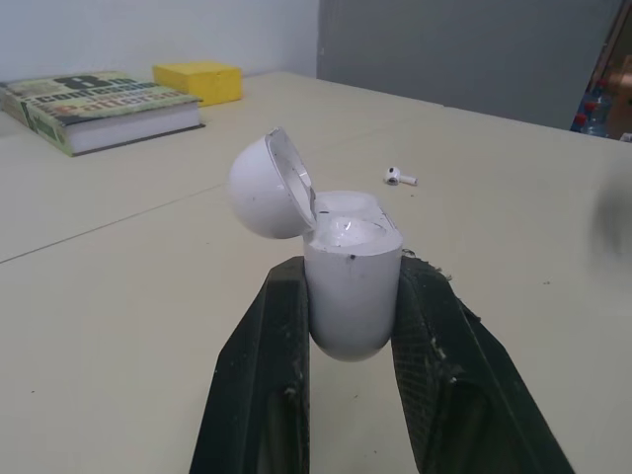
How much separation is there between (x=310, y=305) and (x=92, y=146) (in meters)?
0.395

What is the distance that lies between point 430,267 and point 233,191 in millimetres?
44

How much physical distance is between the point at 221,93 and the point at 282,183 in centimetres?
53.6

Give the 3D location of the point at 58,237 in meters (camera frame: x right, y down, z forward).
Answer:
(-0.171, -0.001, 0.256)

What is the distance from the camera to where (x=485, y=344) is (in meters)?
0.065

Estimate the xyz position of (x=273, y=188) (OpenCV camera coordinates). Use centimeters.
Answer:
(-0.9, -1.0, 7.9)

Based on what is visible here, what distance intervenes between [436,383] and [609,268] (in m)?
0.255

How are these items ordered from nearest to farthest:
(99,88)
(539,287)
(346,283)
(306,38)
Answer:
(346,283)
(539,287)
(99,88)
(306,38)

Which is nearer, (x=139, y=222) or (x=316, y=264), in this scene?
(x=316, y=264)

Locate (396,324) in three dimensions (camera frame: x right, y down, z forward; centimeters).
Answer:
(1.7, 1.8, 8.2)

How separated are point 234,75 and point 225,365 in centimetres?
57.2

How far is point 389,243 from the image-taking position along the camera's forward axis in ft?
0.254

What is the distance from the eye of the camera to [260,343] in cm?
6.6

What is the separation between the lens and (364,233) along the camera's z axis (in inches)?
3.11

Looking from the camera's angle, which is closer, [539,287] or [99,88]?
[539,287]

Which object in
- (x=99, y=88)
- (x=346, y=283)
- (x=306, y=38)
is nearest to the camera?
(x=346, y=283)

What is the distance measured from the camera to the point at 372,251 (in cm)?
7.4

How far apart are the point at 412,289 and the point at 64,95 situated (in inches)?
19.58

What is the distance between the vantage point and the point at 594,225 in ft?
0.986

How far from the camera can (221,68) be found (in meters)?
0.550

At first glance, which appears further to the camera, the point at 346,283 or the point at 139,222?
the point at 139,222

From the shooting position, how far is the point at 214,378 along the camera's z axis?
0.208 feet

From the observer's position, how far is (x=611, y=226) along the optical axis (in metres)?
0.300
